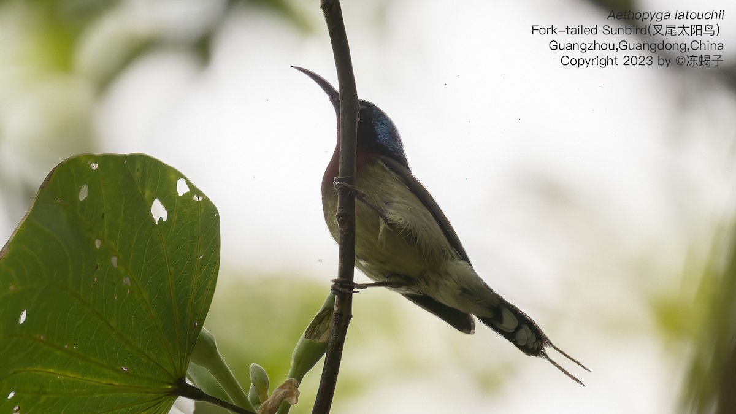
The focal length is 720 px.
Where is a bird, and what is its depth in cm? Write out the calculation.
Pixel: (416, 238)
Endpoints: (293, 66), (582, 384)
Apparent size = √((582 - 293)² + (384 - 66)²) = 430 px
Physical size ≈ 9.8 cm
Depth = focal length × physical size / apparent size = 720 × 9.8 / 430 = 16.4 cm
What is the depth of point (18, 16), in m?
0.23
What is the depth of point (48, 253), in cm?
10.0
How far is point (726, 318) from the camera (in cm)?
9.9
